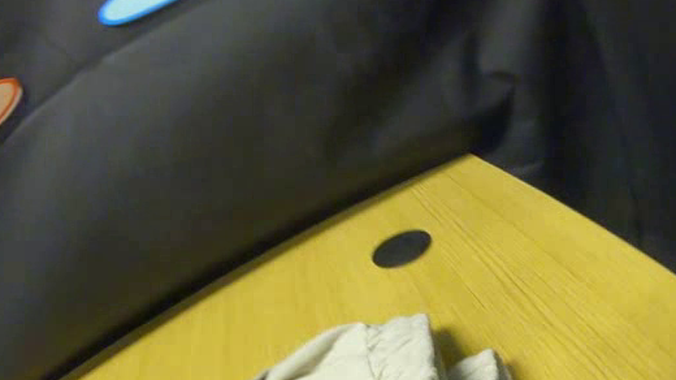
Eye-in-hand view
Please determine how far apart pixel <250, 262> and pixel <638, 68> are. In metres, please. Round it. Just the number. 0.58
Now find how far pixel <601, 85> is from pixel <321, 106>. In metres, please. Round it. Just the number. 0.40
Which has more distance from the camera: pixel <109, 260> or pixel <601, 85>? pixel <601, 85>
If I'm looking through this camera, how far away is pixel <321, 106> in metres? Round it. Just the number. 0.44
